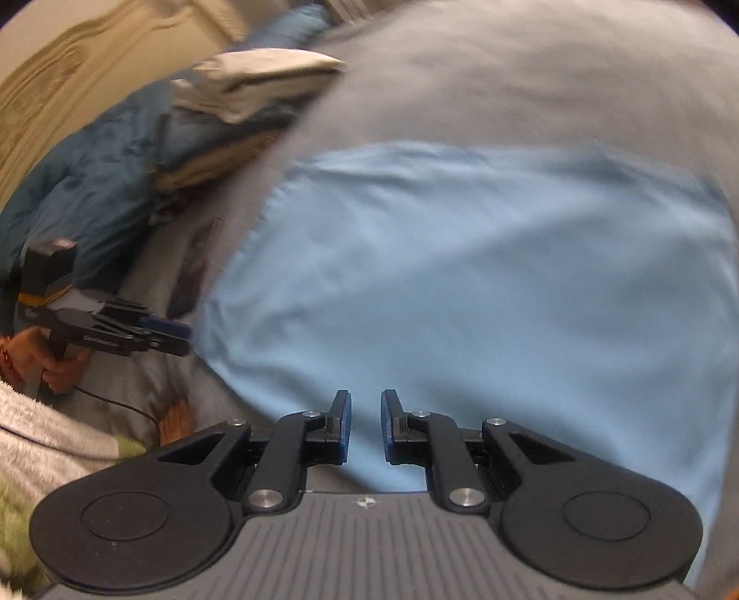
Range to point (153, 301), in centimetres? 51.7 cm
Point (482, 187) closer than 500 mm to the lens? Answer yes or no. Yes
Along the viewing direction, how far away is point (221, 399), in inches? 12.9 in
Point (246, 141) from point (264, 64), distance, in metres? 0.158 m
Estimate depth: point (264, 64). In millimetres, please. 493 mm
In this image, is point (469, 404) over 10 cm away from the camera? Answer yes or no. Yes
